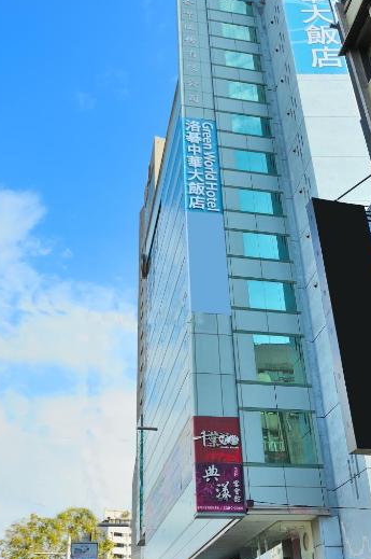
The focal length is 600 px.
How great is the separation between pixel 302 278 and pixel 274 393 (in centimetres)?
700

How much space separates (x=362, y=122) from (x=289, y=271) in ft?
49.3

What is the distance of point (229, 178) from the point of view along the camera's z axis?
1485 inches

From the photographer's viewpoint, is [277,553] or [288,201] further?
[288,201]

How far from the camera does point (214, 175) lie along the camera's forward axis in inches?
1494

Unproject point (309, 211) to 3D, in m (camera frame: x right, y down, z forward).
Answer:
(3.70, -2.01, 18.45)

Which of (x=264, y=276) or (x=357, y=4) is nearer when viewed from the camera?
(x=357, y=4)

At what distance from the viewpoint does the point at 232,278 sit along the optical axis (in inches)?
1324

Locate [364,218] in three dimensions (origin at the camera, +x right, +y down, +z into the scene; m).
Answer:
(5.18, -1.76, 17.88)

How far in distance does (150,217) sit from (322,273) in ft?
169

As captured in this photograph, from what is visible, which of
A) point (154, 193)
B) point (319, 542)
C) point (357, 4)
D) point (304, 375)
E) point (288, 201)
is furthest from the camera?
point (154, 193)

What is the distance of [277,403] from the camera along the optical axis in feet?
97.3

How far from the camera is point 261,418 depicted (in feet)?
96.0

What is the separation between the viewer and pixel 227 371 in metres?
30.7

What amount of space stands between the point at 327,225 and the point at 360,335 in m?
3.53

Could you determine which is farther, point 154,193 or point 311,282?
point 154,193

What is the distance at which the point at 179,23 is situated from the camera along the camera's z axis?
153ft

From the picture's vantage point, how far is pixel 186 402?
32.9 meters

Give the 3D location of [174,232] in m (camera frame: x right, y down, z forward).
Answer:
(-0.77, -3.33, 43.49)

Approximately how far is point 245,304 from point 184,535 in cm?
1490

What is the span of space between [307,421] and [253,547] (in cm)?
779

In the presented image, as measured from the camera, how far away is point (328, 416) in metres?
28.8

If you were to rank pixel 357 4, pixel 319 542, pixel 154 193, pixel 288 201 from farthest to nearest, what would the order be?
pixel 154 193, pixel 288 201, pixel 319 542, pixel 357 4
